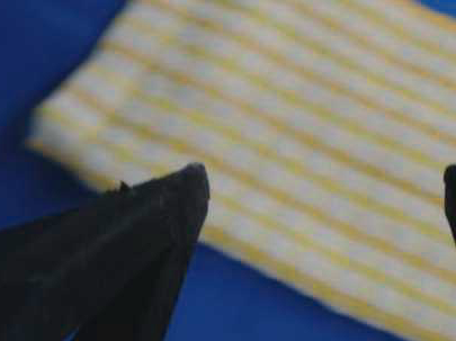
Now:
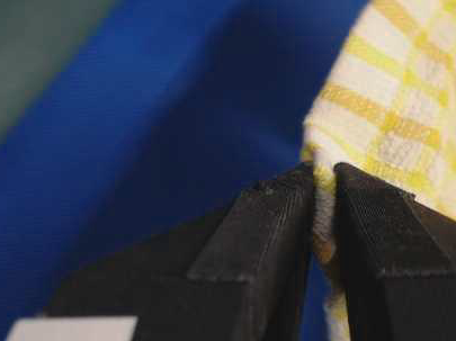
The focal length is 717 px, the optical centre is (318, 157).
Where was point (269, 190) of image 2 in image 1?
on the gripper
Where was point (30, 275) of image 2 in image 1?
out of view
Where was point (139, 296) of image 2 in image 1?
on the gripper
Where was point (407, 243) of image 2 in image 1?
on the gripper
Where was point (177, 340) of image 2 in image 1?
on the gripper
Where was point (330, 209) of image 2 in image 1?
moved
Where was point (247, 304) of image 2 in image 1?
on the gripper
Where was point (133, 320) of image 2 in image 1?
on the gripper
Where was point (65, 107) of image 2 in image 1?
out of view
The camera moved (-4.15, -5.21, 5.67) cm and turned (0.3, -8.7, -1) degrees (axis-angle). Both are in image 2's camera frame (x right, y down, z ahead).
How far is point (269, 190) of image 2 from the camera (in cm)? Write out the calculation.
Match in image 1: it moves with the camera, so can't triangulate
Depth by eye ≈ 13.7 cm
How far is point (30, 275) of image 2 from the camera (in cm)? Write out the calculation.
Match in image 1: out of view, so can't triangulate
Depth by eye ≈ 21.7 cm
